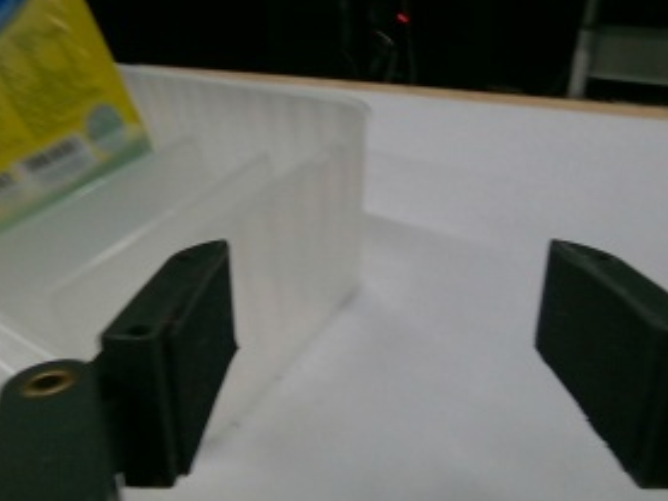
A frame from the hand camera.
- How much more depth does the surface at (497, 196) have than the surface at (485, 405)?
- Just about 0.114m.
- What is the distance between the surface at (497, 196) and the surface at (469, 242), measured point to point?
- The distance is about 0.050m.
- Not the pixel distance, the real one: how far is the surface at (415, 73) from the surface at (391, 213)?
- About 1.772m.
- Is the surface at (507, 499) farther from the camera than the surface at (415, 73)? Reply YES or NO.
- NO.
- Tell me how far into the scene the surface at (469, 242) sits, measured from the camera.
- About 0.287m.
